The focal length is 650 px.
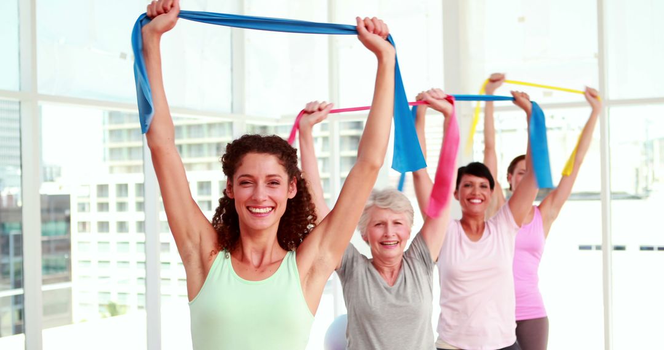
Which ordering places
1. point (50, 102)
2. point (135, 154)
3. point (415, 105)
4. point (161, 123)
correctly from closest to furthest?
point (161, 123)
point (415, 105)
point (50, 102)
point (135, 154)

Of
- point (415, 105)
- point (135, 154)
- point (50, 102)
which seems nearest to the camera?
point (415, 105)

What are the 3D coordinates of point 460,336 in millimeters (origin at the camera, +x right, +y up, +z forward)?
(600, -752, 3023)

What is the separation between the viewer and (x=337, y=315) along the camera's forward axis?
604 centimetres

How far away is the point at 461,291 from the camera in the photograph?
3070mm

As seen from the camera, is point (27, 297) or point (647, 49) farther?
point (647, 49)

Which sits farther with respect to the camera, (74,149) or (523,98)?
(74,149)

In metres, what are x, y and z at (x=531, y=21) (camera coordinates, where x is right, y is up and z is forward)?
(1.63, 1.26, 5.30)

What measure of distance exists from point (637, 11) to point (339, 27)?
12.2 ft

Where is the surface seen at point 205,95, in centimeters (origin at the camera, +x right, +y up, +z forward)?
(-108, 68, 553)

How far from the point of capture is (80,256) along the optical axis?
15.0 ft

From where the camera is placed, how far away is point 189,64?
529cm

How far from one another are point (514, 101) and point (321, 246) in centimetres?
218

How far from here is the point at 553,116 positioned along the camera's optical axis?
5.31m

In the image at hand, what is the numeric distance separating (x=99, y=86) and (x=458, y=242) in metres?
2.72

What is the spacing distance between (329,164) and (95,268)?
2.34 meters

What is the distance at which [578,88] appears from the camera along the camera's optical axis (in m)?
5.18

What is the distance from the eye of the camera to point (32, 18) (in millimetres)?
3941

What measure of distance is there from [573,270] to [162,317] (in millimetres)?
3371

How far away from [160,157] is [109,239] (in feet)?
10.7

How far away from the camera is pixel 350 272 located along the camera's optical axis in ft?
8.18

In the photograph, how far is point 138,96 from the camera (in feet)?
6.25

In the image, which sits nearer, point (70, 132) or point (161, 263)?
point (70, 132)
